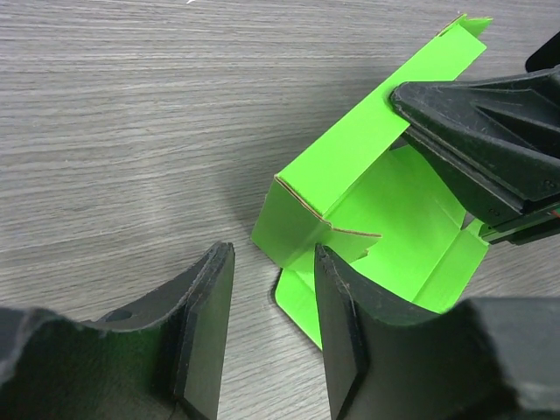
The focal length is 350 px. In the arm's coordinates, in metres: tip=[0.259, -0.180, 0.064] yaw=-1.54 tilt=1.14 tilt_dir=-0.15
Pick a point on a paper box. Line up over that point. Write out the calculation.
Paper box: pixel (354, 196)
Going straight down, the gripper lands at: (241, 262)
Gap right in the image ≈ 0.075 m
Gap up in the image ≈ 0.046 m
Image right, in the arm's axes = (cos(yaw), sin(yaw)) = (cos(-1.54), sin(-1.54)) = (0.031, -1.000)
Image up, in the arm's axes = (-sin(yaw), cos(yaw)) = (1.000, 0.031)
Move = gap right × image right + gap up × image up = 0.075 × (0.031, -1.000) + 0.046 × (1.000, 0.031) = (0.048, -0.074) m
New position = tip + move = (0.259, -0.180) + (0.048, -0.074) = (0.307, -0.254) m
Length of the move = √(0.048² + (-0.074)²) = 0.088 m
Lined up already (within 0.02 m)? 0.088 ≥ 0.02, so no
